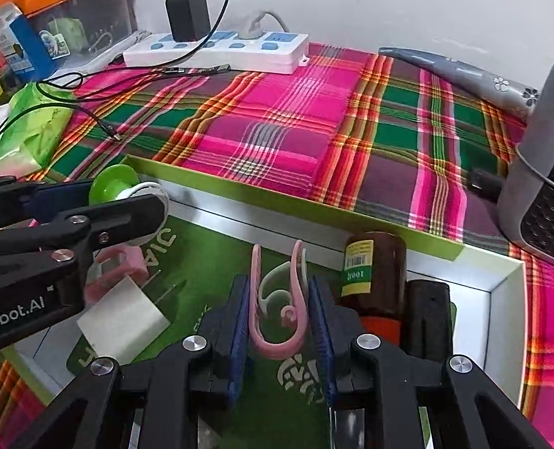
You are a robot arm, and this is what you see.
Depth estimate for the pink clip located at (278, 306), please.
roughly 0.121 m
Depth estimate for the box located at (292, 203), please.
roughly 0.152 m
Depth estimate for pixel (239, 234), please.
roughly 0.178 m
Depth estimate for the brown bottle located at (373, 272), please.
roughly 0.124 m
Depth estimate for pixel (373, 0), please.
roughly 0.366 m
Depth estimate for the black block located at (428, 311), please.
roughly 0.121 m
